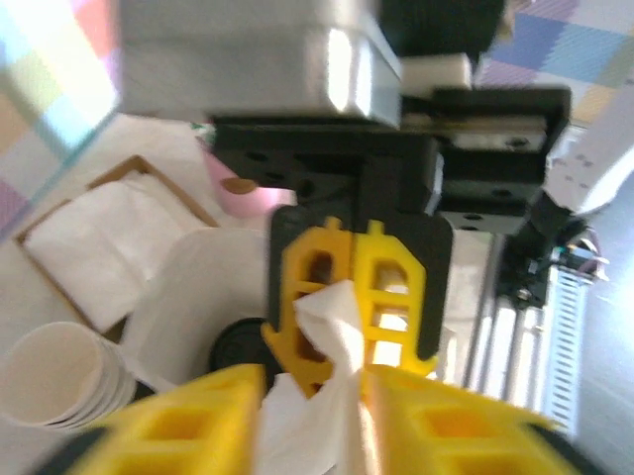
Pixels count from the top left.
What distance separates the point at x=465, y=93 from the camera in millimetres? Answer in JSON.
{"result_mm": 103}
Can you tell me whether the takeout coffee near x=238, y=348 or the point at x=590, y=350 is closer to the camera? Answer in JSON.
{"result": "takeout coffee near x=238, y=348"}
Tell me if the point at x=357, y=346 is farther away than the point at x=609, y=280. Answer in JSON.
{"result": false}
